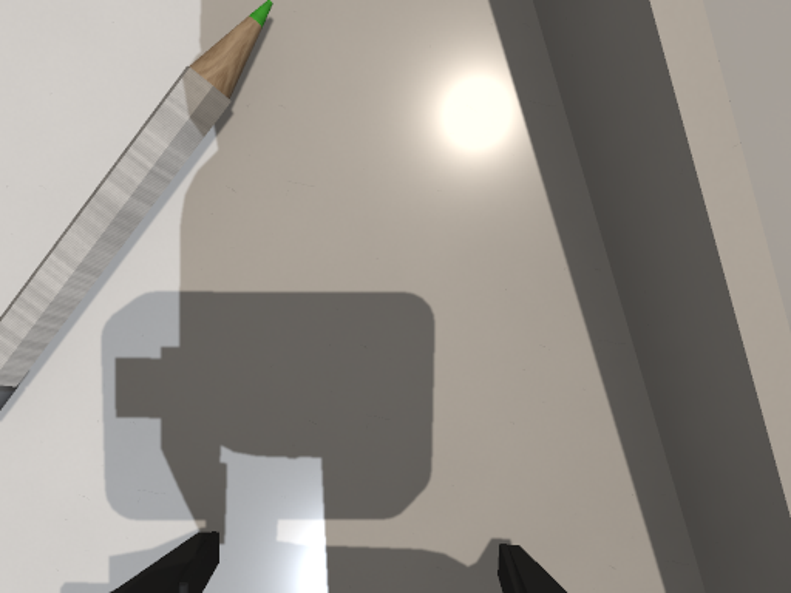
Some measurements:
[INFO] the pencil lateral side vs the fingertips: Left
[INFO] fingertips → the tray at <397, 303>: 0.055 m
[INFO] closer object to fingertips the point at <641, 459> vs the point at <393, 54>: The point at <641, 459>
